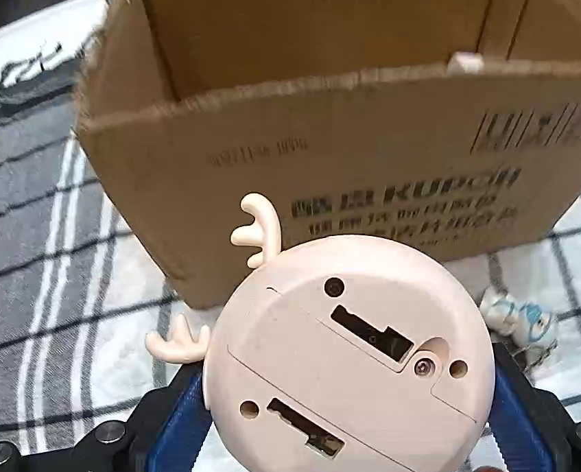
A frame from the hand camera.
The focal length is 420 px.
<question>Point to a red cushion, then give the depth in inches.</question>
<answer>I can't spot any red cushion.</answer>
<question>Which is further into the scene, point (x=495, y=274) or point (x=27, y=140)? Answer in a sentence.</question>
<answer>Point (x=27, y=140) is the more distant one.</answer>
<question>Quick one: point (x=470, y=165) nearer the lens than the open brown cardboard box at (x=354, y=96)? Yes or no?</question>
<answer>no</answer>
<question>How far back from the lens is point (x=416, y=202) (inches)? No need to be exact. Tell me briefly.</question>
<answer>7 inches.</answer>
